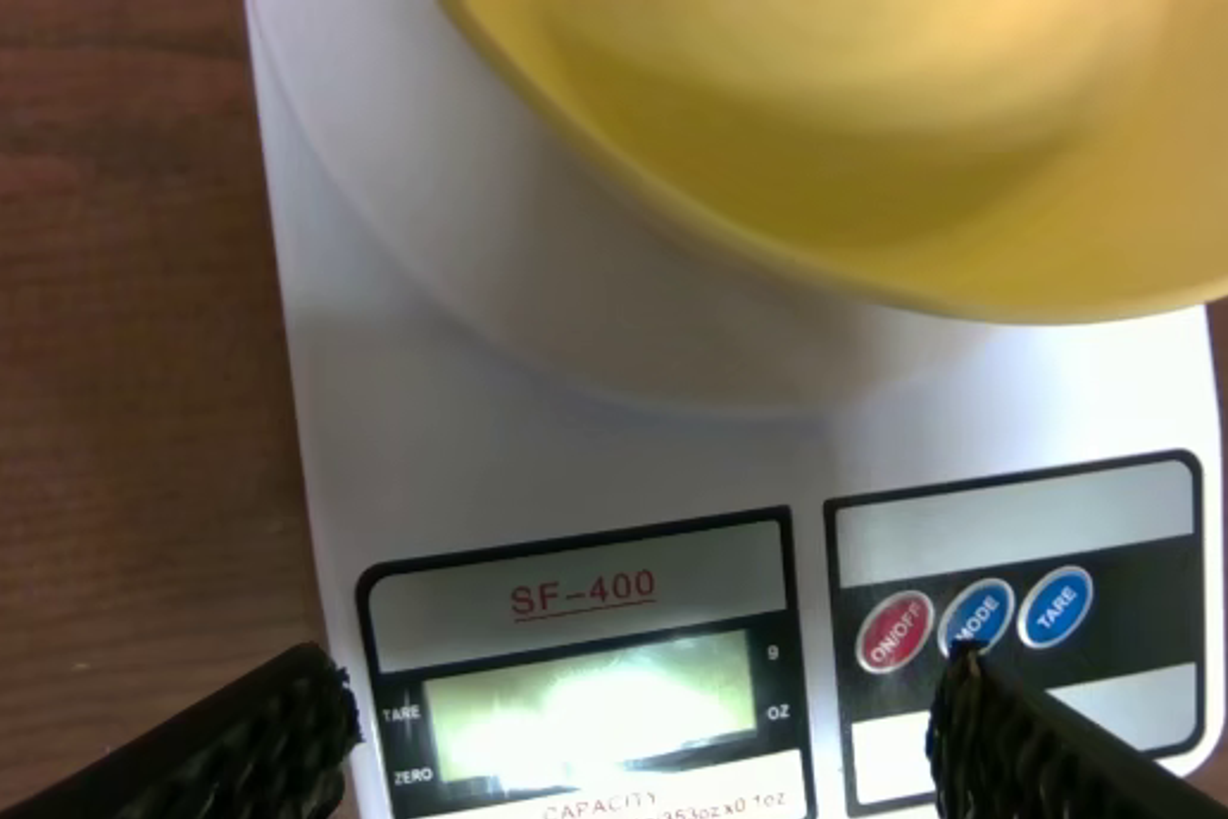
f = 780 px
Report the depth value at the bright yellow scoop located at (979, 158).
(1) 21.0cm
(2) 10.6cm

(2)

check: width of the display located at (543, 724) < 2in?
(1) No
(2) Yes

(2)

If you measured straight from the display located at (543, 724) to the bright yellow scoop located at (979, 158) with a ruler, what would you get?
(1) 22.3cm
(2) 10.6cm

(2)

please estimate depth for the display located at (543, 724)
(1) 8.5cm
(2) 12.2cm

(2)

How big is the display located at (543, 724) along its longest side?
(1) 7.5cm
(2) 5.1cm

(2)

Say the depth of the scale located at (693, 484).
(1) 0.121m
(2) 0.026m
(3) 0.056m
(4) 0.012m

(1)

